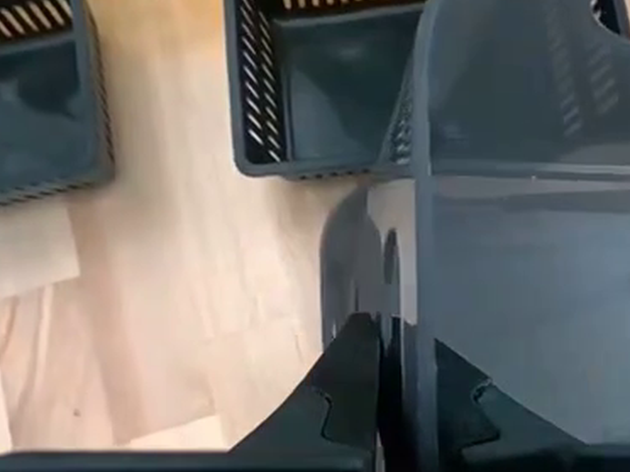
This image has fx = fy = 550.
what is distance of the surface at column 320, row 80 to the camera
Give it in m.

roughly 0.278 meters

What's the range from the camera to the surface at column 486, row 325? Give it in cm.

roughly 19.3 centimeters

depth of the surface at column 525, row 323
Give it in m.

roughly 0.196 meters

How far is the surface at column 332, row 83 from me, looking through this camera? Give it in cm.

roughly 27.7 centimeters

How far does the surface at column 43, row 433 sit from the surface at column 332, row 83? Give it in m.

roughly 0.214 meters

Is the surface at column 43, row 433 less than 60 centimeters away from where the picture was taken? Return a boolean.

true

